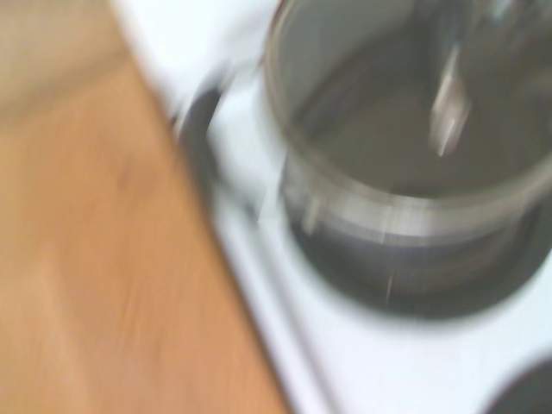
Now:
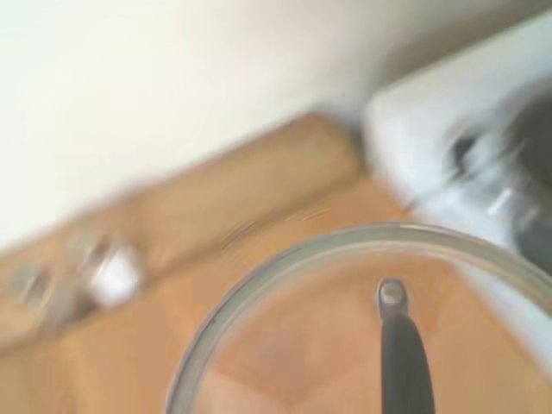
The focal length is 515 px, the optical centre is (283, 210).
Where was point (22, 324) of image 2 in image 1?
out of view
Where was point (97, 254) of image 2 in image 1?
out of view
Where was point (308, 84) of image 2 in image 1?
out of view
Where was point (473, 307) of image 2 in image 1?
[205, 253]
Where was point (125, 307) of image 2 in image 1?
out of view
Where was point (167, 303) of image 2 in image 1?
out of view
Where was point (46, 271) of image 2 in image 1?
out of view
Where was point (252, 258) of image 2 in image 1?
out of view
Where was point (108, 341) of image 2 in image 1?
out of view
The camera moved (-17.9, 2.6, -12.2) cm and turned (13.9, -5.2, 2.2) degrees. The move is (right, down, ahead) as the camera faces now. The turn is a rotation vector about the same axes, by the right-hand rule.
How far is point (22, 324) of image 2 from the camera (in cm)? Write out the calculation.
In image 1: out of view, so can't triangulate
Depth by eye ≈ 50.8 cm
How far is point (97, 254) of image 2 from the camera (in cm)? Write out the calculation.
In image 1: out of view, so can't triangulate
Depth by eye ≈ 53.8 cm
